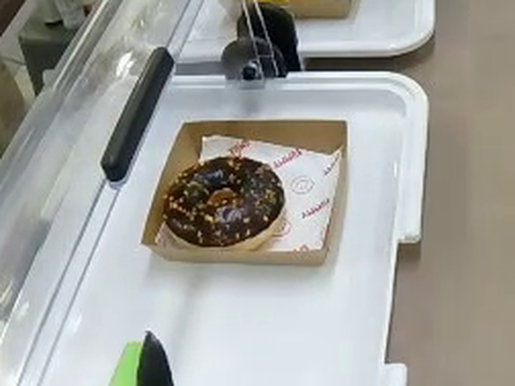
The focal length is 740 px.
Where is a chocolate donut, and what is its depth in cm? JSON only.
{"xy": [227, 203], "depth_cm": 55.3}
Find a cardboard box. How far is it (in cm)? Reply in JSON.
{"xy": [309, 133], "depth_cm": 60.4}
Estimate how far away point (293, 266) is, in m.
0.532
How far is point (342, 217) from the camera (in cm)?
55.7
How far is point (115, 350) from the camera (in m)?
0.499
